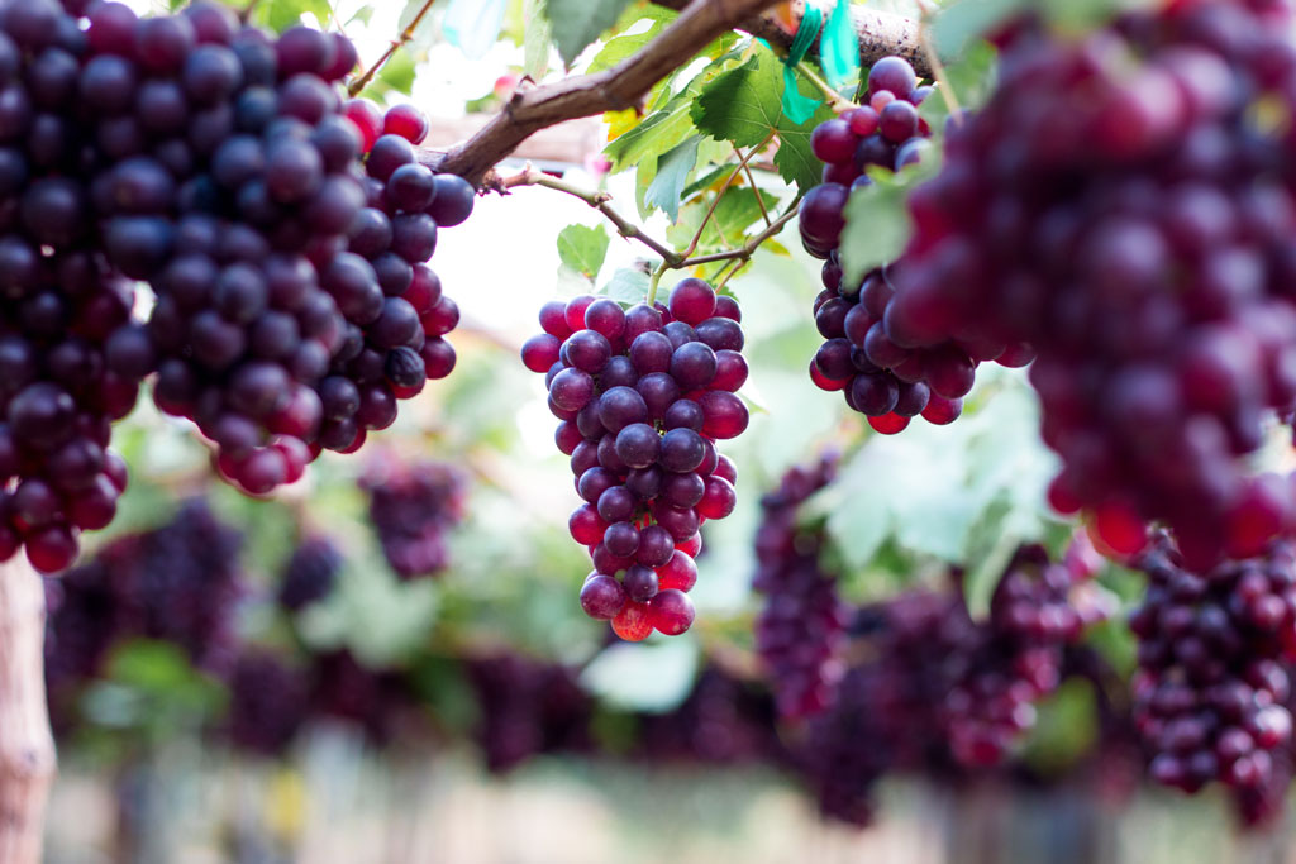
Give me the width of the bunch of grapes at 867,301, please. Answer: about 9.7 cm
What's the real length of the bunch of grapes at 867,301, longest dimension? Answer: about 16.1 cm
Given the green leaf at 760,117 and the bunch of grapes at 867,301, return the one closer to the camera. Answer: the bunch of grapes
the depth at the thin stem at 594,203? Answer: about 78.6 cm
